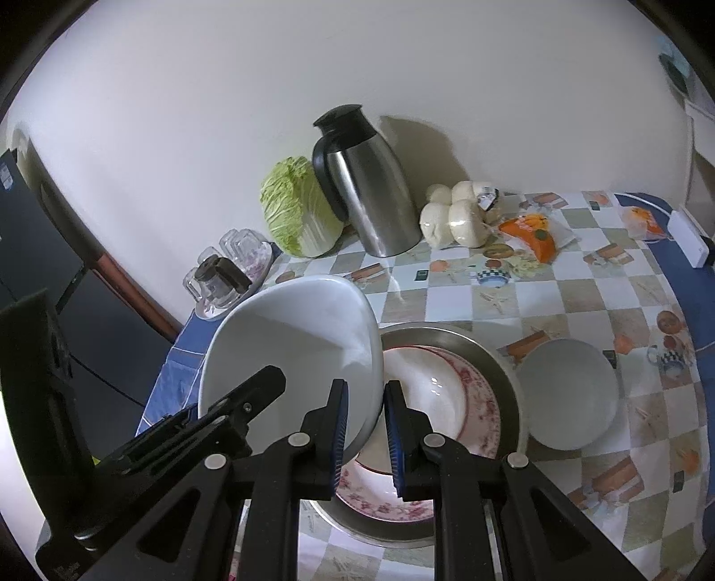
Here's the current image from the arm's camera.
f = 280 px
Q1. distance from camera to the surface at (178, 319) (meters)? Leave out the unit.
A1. 1.363

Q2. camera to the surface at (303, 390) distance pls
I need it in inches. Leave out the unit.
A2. 7.2

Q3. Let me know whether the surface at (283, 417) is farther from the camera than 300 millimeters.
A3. nope

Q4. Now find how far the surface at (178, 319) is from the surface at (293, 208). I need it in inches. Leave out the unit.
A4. 52.5

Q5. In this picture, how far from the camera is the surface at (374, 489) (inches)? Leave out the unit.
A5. 9.0

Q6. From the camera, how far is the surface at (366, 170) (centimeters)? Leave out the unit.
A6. 39.0

